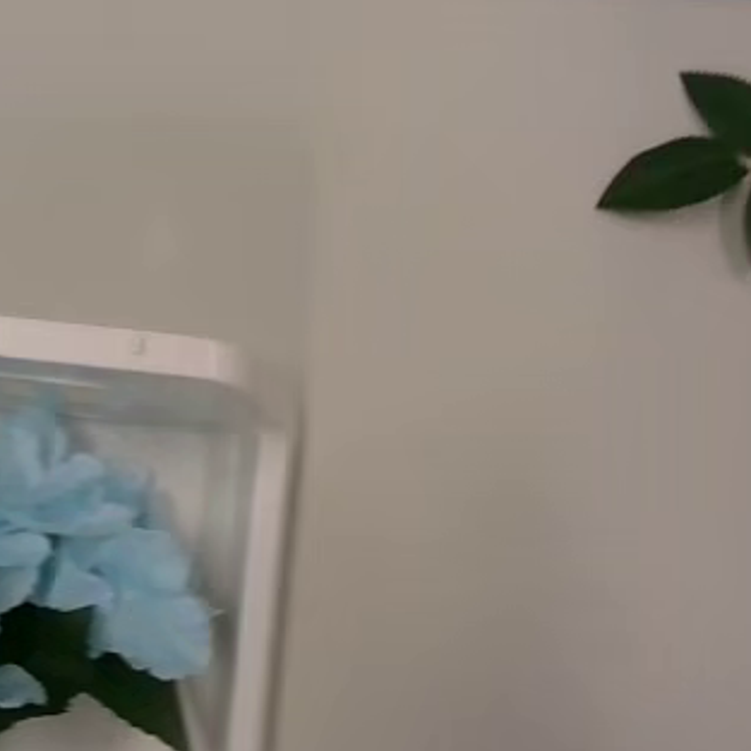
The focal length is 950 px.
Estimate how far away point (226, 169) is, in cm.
46.0
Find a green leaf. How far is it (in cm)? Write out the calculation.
Pixel: (677, 173)
Endpoints: (603, 194), (735, 158)
Size in pixels = sqrt((735 - 603)^2 + (194 - 158)^2) = 137 px
True size: about 7.2 cm
Depth = focal length * true size / size in pixels = 950 * 7.2 / 137 = 49.9 cm
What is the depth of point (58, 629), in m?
0.352
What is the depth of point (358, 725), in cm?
43.2
